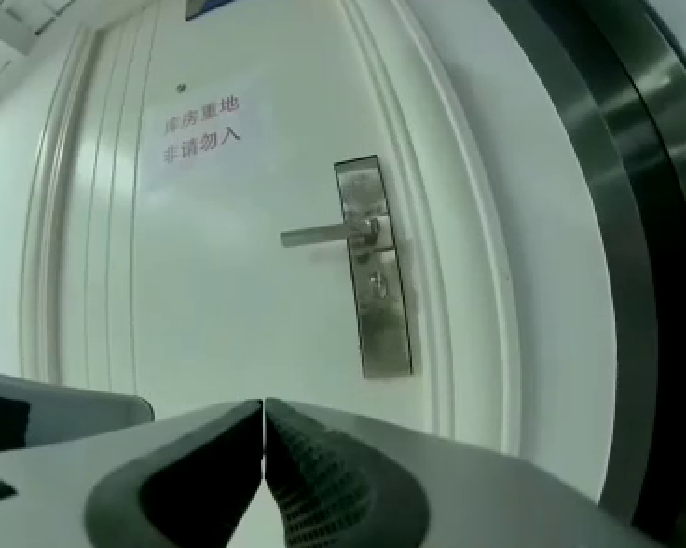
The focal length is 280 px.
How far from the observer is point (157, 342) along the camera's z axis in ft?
1.429

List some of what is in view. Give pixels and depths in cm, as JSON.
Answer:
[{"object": "lock plate", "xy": [375, 271], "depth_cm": 41.3}, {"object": "handle", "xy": [323, 233], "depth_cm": 37.8}, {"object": "paper notice", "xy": [205, 131], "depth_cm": 48.3}]

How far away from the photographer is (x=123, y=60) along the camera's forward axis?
554 mm

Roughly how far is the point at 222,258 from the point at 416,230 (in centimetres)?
31.0

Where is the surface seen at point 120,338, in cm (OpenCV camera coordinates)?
(-43.9, 13.7, 44.3)

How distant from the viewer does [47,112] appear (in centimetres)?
52.4

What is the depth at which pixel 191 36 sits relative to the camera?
53.0 cm

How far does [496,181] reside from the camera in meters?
0.380

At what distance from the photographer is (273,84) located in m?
0.481

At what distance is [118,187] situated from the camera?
0.490 m

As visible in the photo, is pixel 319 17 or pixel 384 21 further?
pixel 319 17

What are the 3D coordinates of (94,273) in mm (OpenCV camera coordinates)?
(-546, 1, 468)

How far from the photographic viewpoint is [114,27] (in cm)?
59.6

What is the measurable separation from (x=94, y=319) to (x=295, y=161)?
21.49 inches

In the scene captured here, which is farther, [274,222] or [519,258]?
[274,222]

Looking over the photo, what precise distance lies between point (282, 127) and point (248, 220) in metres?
0.185

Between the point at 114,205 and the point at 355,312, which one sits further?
the point at 114,205

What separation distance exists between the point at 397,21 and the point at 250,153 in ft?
1.208
